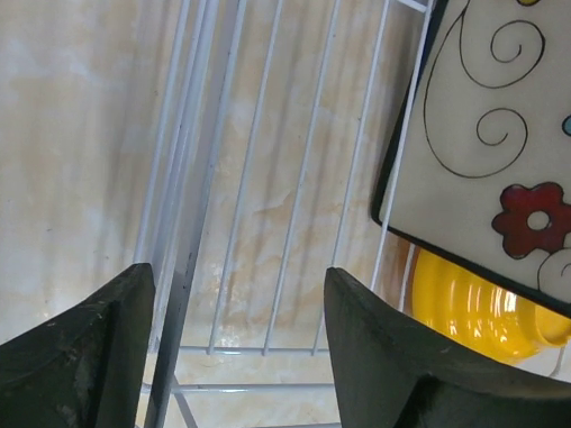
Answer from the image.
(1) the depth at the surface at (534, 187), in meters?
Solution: 0.244
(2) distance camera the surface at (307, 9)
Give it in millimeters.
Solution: 257
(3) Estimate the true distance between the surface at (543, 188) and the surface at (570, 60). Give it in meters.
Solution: 0.059
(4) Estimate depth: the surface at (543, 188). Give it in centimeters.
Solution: 24.1
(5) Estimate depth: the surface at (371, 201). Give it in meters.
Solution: 0.297
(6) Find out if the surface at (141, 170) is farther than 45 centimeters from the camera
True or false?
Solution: false
